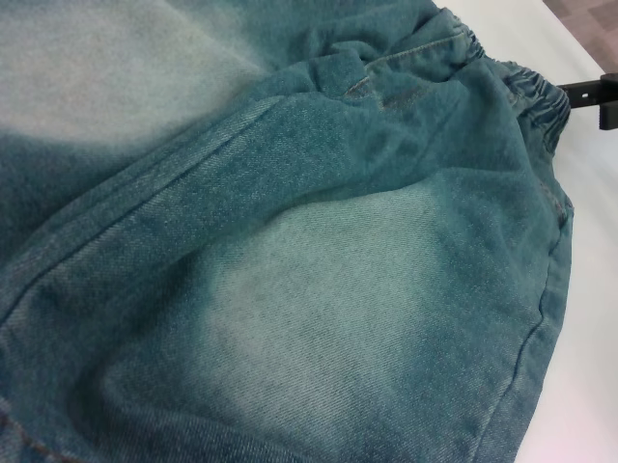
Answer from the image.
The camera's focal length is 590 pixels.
**Give the depth of pixel [547, 310] relative to the camera. [meters]**
Somewhere near 0.344 m.

**In the actual world, pixel [420, 148] is how far from pixel [277, 42]? [meters]**
Straight line: 0.105 m.

**how far apart pixel [245, 292] and pixel [37, 230]
[meters]**
Approximately 0.079 m.

**What distance separates pixel [245, 292] from the camera? [meters]**
About 0.227 m.

**Pixel [221, 228] is how far from the camera? [meters]**
It's 0.211 m away.

**Along the viewing direction, how far away is pixel [37, 230]? [meters]**
Approximately 0.179 m.

**Find the real distance, not the image one, between pixel [221, 228] and pixel [587, 289]. [meters]**
About 0.285 m, straight-line.

**What distance is pixel [277, 42] from the camera at? [meters]**
About 0.345 m.

